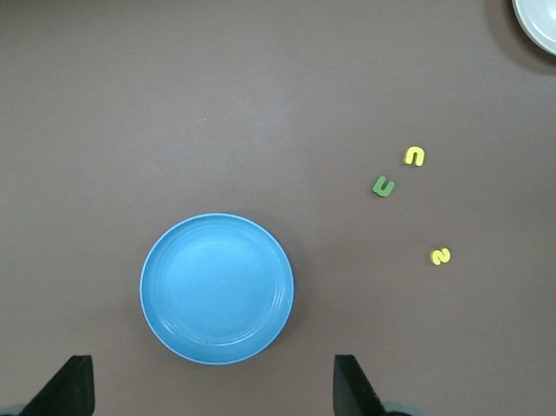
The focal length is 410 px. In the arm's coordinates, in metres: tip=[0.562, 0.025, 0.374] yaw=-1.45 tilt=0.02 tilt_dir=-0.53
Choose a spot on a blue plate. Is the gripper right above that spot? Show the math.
Blue plate: pixel (218, 278)
Where the gripper would land: (229, 236)
Error right in the image ≈ -0.016 m
Error up in the image ≈ -0.056 m
Image right, in the arm's axes = (cos(yaw), sin(yaw)) = (cos(-1.45), sin(-1.45)) = (0.121, -0.993)
Image up, in the arm's axes = (-sin(yaw), cos(yaw)) = (0.993, 0.121)
Move = error right × image right + error up × image up = -0.016 × (0.121, -0.993) + (-0.056) × (0.993, 0.121) = (-0.058, 0.009) m
Goal = tip + move = (0.562, 0.025) + (-0.058, 0.009) = (0.504, 0.034) m
Distance to move = √((-0.058)² + 0.009²) = 0.059 m
Lined up (within 0.02 m)? 0.059 ≥ 0.02, so no
